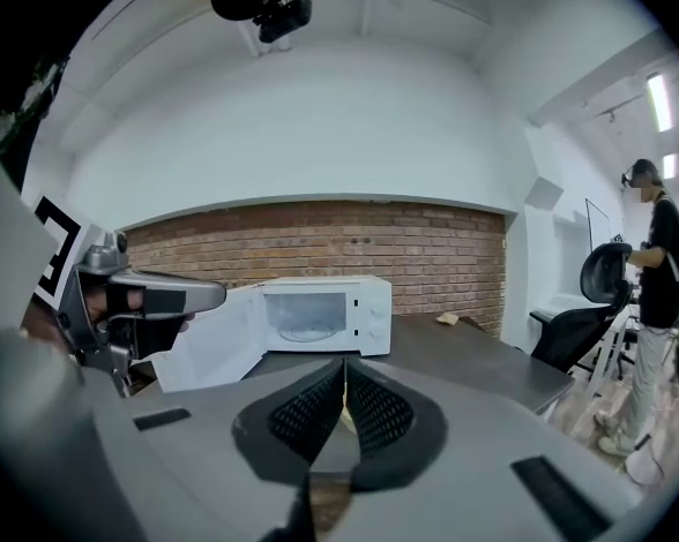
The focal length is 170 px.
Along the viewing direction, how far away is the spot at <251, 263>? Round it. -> about 96 centimeters
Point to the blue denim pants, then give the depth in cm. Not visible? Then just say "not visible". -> not visible
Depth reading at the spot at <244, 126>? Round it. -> about 78 centimeters
